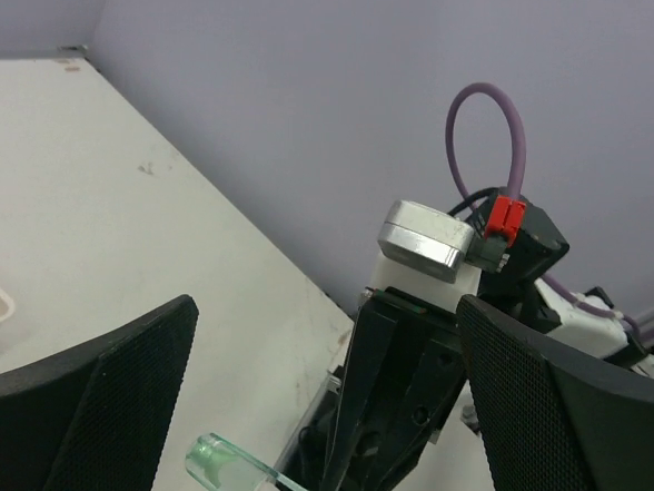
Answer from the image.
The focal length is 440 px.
Which lies at a shorter distance from the camera: the point at (92, 160) or the point at (109, 487)?
point at (109, 487)
Which lies at a shorter distance from the camera: the point at (436, 205) or the point at (260, 481)?
point at (260, 481)
Which lies at a shorter distance from the camera: the point at (429, 89) or the point at (9, 469)?
point at (9, 469)
distance from camera to the point at (483, 154), in meters? Number only.
0.655
Give me the direct distance from the point at (429, 89) to the point at (436, 205). Answer in meters. Number only.
0.181
